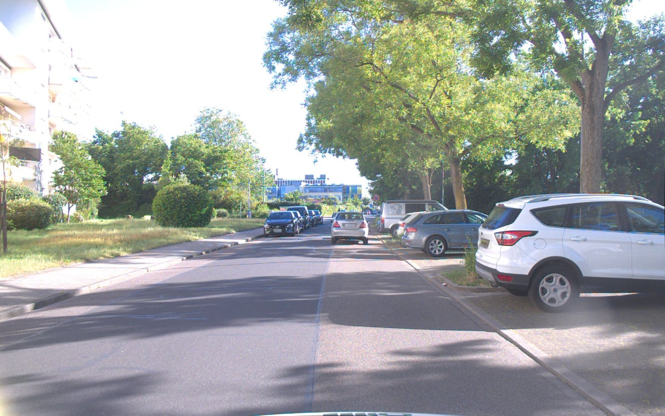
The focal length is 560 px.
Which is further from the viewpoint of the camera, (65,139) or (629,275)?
(65,139)

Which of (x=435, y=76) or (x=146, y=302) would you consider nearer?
(x=146, y=302)

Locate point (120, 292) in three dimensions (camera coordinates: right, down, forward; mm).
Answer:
(-4036, 1550, 10389)

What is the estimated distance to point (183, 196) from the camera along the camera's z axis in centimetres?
3498

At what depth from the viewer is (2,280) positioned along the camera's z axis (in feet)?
36.8

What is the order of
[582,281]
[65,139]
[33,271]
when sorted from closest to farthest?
[582,281], [33,271], [65,139]

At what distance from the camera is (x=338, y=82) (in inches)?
1073

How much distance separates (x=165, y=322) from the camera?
24.4 feet

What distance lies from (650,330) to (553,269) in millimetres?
1614

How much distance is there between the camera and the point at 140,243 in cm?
2064

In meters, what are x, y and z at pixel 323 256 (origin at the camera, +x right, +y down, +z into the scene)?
(-0.47, 1.60, 18.00)

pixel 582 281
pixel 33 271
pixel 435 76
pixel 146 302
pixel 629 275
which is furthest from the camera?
pixel 435 76

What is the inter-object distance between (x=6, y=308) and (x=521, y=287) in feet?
27.5

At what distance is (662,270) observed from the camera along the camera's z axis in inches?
329

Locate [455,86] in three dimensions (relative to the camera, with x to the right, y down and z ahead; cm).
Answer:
(428, -406, 2026)

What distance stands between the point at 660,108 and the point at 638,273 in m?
49.1

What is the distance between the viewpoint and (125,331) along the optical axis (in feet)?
22.7

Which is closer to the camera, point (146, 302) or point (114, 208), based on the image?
point (146, 302)

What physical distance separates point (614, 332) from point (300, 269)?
8292 millimetres

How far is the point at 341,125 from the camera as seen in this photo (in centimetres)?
2699

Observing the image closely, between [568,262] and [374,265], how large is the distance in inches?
283

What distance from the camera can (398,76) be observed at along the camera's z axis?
2004 centimetres

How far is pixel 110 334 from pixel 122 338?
282 mm
